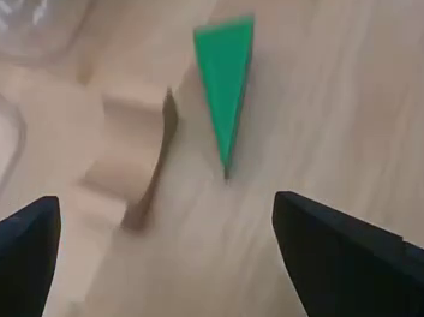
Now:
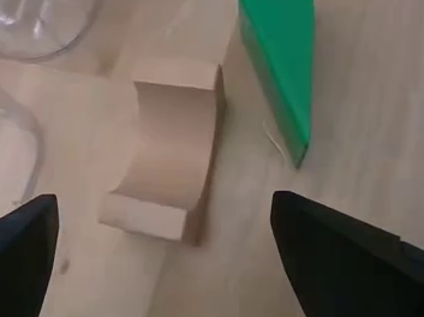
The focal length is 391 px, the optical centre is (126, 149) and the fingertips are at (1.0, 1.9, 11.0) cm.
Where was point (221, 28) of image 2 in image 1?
[183, 56]
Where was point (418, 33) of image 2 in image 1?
[337, 80]
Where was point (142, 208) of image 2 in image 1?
[97, 198]
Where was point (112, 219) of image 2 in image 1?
[72, 205]
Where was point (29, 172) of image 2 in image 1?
[8, 159]
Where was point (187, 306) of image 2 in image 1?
[125, 282]
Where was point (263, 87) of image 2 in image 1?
[208, 110]
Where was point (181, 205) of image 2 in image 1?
[129, 198]
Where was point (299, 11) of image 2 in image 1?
[237, 56]
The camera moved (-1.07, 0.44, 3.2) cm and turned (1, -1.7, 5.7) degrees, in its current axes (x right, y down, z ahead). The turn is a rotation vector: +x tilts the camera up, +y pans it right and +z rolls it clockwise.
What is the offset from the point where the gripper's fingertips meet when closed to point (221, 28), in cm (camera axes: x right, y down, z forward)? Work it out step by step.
Match in image 1: (183, 56)
Lens distortion: small
Corrected for the turn = (183, 56) rotated by (-1, 1.7, -5.7) degrees = (185, 57)
Parallax in x = 185 - 221 = -36 px
Pixels from centre = 185 - 126 = 59 px
Depth = (focal length * move right - pixels from centre * move ahead) / parallax = (391 * (-1.07) - 59 * 3.2) / (-36) = (-418.37 - 188.8) / (-36) = -607.17 / (-36) = 16.9 cm
Right of the camera = (x - centre x) * depth / focal length = (221 - 126) * 16.9 / 391 = 4.1 cm
Down from the camera = (y - centre y) * depth / focal length = (28 - 149) * 16.9 / 391 = -5.2 cm
Offset = (right, down, depth) - fingertips = (4.1, -5.2, 16.9) - (1.0, 1.9, 11.0) = (3.1, -7.1, 5.9) cm
Would closing now pinch that exact spot? no
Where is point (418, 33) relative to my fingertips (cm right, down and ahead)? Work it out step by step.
Match in image 1: (337, 80)
Lens distortion: small
Corrected for the turn = (337, 80) rotated by (-1, 1.7, -5.7) degrees = (344, 65)
Parallax in x = 344 - 418 = -74 px
Pixels from centre = 344 - 126 = 218 px
Depth = (focal length * move right - pixels from centre * move ahead) / parallax = (391 * (-1.07) - 218 * 3.2) / (-74) = (-418.37 - 697.6) / (-74) = -1115.97 / (-74) = 15.1 cm
Right of the camera ~ 11.4 cm
Down from the camera ~ -4.6 cm
Offset = (right, down, depth) - fingertips = (11.4, -4.6, 15.1) - (1.0, 1.9, 11.0) = (10.4, -6.5, 4.1) cm
Would closing now pinch that exact spot? no
